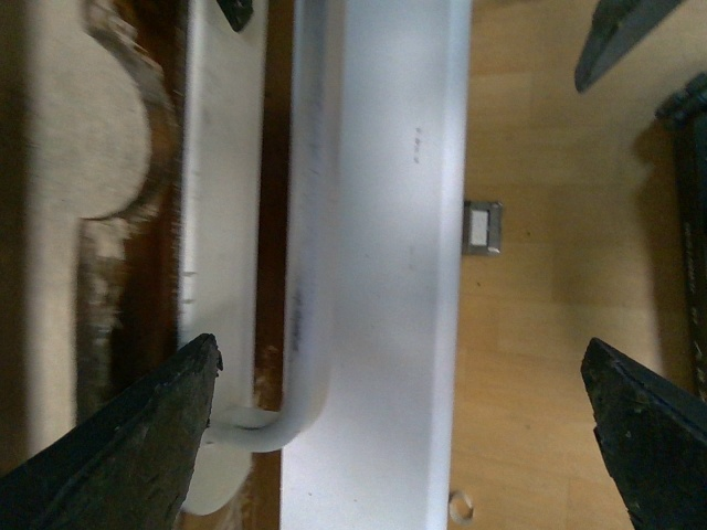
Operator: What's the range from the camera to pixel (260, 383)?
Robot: 13.8 cm
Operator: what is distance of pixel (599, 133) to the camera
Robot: 89.5 cm
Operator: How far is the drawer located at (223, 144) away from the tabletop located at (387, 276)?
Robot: 17.3 cm
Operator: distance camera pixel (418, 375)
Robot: 27.1 cm
